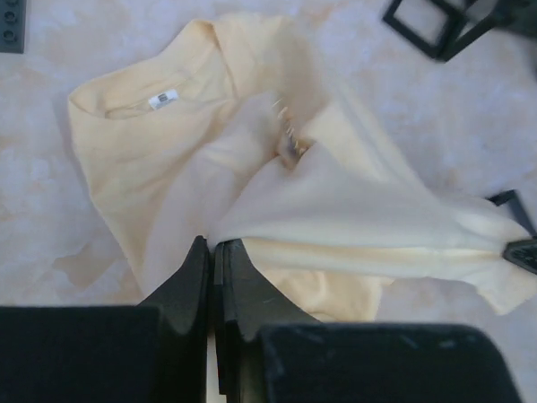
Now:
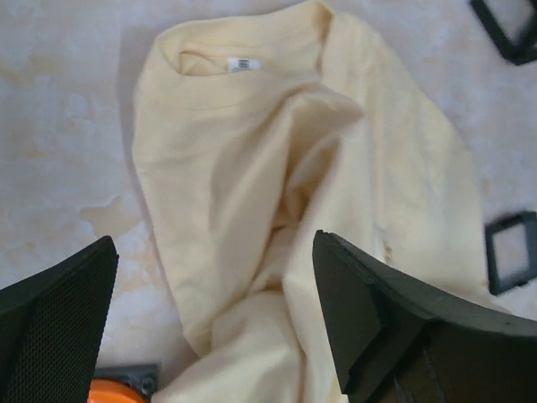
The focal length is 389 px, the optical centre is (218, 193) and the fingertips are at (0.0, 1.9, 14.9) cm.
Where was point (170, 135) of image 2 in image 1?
[116, 176]
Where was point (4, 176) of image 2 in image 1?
out of view
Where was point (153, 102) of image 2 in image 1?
[92, 152]
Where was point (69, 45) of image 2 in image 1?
[28, 120]
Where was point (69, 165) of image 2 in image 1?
[39, 221]
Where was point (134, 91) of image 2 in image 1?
[73, 146]
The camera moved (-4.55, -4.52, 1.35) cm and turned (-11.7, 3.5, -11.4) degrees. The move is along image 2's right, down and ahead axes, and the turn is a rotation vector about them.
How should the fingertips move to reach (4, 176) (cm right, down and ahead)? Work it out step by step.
Match in image 1: out of view, so can't triangulate
Depth by eye ≈ 24.6 cm
Right of the camera ≈ -13.7 cm
Down from the camera ≈ -1.1 cm
Offset = (right, down, depth) - fingertips = (-13.7, -1.1, 24.6) - (0.0, 1.9, 14.9) = (-13.7, -3.0, 9.7) cm
Is that point where the fingertips would close? no
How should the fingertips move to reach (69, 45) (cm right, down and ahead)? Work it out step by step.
Match in image 1: (28, 120)
Lens distortion: small
Without the rotation = (28, 120) rotated by (11.7, -3.5, 11.4) degrees = (11, -14)
Shift in y = -14 - 45 = -59 px
Pixels from centre = -14 - 193 = -207 px
Depth = (focal length × move down - pixels from centre × move ahead) / shift = (389 × (-4.52) - (-207) × 1.35) / (-59) = (-1758.28 - (-279.45)) / (-59) = -1478.83 / (-59) = 25.1 cm
Right of the camera = (x - centre x) × depth / focal length = (69 - 218) × 25.1 / 389 = -9.6 cm
Down from the camera = (y - centre y) × depth / focal length = (45 - 193) × 25.1 / 389 = -9.5 cm
Offset = (right, down, depth) - fingertips = (-9.6, -9.5, 25.1) - (0.0, 1.9, 14.9) = (-9.6, -11.4, 10.2) cm
Is that point where the fingertips would close? no
